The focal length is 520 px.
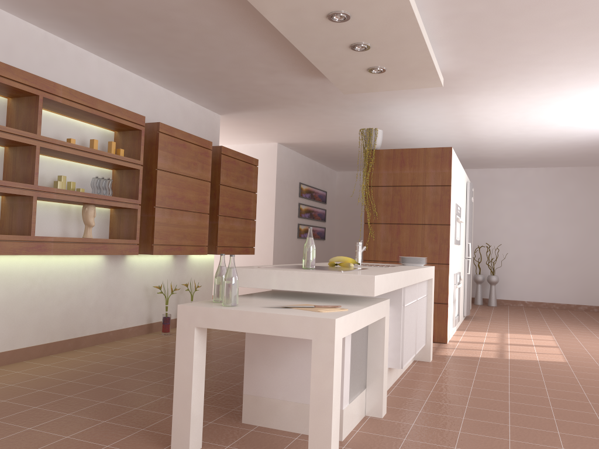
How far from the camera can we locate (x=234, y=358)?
4.18m

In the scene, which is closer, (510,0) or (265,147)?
(510,0)

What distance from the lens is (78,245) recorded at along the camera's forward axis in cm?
382

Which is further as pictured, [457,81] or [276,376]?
[457,81]

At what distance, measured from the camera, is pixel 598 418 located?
297 centimetres

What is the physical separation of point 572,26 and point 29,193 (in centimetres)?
383

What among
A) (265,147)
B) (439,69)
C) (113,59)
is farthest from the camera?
(265,147)

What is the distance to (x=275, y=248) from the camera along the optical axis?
794 cm

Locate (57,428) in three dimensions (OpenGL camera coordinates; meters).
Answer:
(-1.17, -0.99, -2.51)

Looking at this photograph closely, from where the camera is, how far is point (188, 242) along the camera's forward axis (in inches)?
202

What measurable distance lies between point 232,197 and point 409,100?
2.22 metres

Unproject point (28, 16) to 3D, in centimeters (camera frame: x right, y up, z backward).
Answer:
(-194, 149, -371)

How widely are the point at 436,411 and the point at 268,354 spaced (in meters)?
1.09

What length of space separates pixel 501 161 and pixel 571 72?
14.8 ft

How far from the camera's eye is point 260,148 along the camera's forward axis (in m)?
8.06

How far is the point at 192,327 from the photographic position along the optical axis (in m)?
2.27

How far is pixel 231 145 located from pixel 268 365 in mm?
6015

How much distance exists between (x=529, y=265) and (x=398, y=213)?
196 inches

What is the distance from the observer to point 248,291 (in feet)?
26.2

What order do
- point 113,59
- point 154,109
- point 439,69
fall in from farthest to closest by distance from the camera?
point 154,109
point 113,59
point 439,69

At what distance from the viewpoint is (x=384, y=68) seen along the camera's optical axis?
161 inches

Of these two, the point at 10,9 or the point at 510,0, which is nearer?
the point at 510,0

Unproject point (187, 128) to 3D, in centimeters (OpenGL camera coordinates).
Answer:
(-124, 106, -573)
